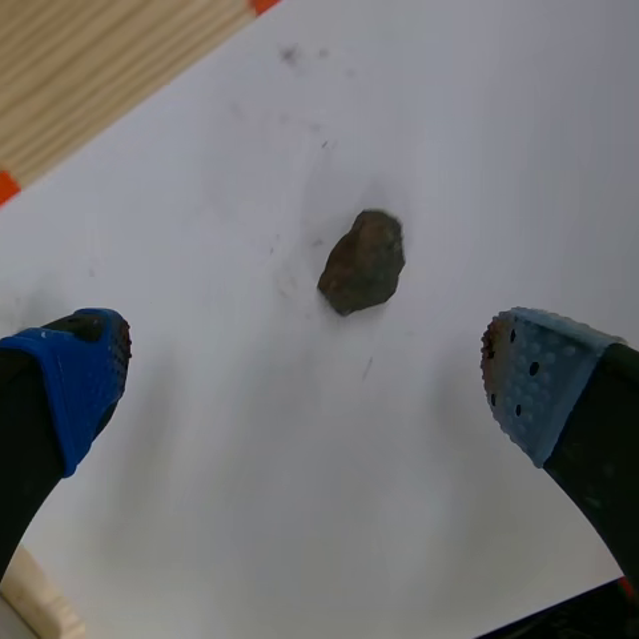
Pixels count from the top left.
Figure out the length of the dark brown mineral at 364,266.
28 mm.
Give me the width of the dark brown mineral at 364,266, please.
20 mm.
